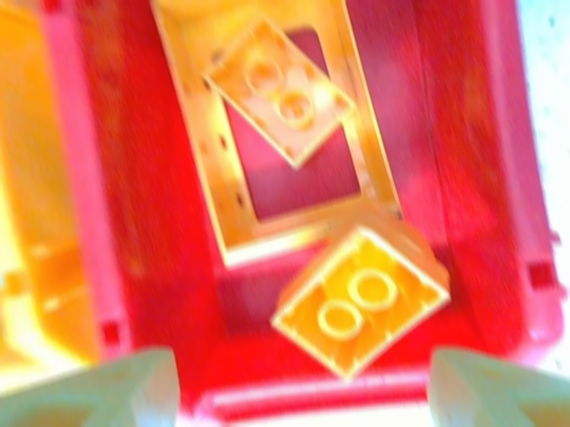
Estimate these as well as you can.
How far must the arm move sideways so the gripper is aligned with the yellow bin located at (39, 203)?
left by 78 mm
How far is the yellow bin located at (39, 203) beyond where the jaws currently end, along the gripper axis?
approximately 57 mm
